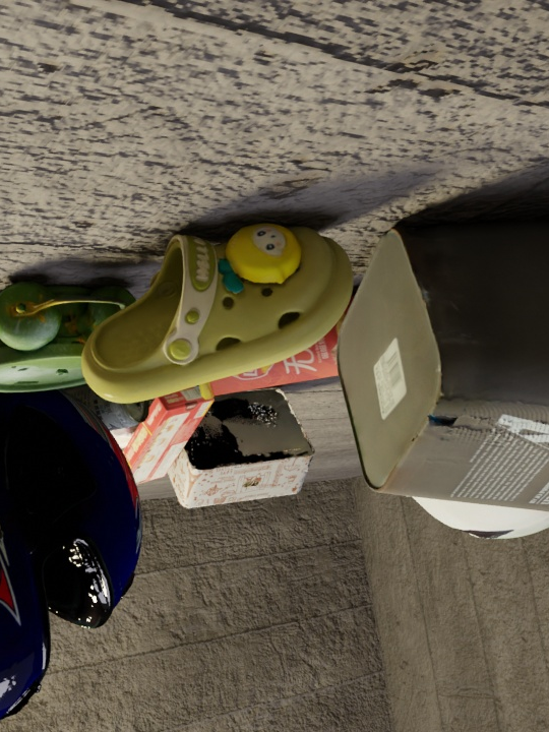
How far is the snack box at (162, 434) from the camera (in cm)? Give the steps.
Opposite edges: (203, 384), (138, 483)
Physical size ≈ 14.0 cm
Size in pixels = √((203 - 138)² + (483 - 384)²) = 118 px
Focal length ≈ 930 px
Distance from the camera = focal length × physical size / size in pixels = 930 × 14.0 / 118 = 110.3 cm
